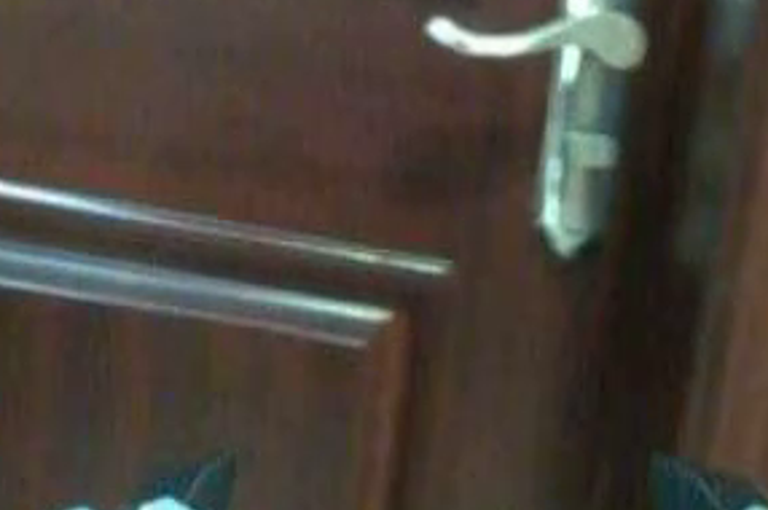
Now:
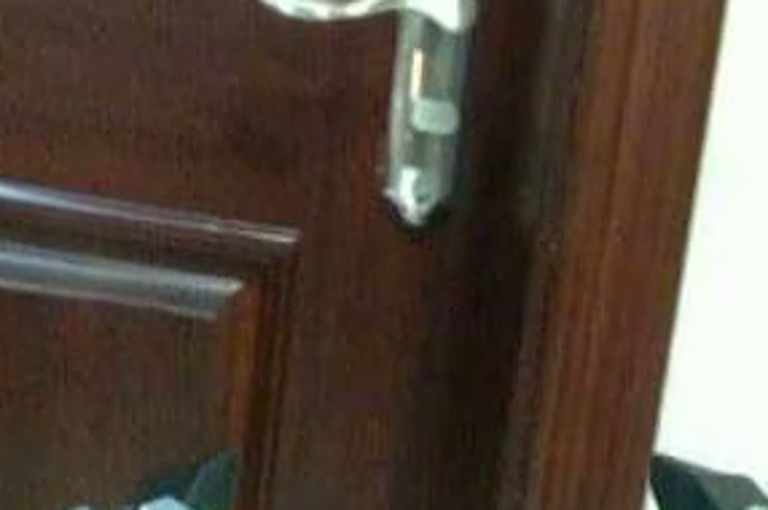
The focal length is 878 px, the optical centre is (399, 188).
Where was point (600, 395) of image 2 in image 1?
out of view
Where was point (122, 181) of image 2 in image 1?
[278, 210]
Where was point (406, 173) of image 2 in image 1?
[559, 206]
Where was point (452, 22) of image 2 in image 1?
[612, 57]
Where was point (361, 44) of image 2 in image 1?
[515, 77]
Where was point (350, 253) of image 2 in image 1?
[499, 283]
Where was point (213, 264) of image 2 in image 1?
[364, 293]
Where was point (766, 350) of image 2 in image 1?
out of view
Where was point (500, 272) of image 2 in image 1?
[659, 306]
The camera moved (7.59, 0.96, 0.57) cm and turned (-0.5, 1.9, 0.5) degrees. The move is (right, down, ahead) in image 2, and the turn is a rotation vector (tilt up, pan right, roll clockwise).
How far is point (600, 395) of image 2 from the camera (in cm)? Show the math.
In image 1: out of view, so can't triangulate
Depth ≈ 45.8 cm
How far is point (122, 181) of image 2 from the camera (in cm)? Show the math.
In image 1: (278, 210)
Lens distortion: small
Corrected for the turn = (278, 210) rotated by (0.5, -1.9, -0.5) degrees = (248, 204)
Parallax in x = 248 - 122 = 126 px
Pixels from centre = 248 - 399 = -151 px
Depth = (focal length · move right - pixels from centre · move ahead) / parallax = (878 · 7.59 - (-151) · 0.57) / 126 = (6664.02 - (-86.07)) / 126 = 6750.09 / 126 = 53.6 cm
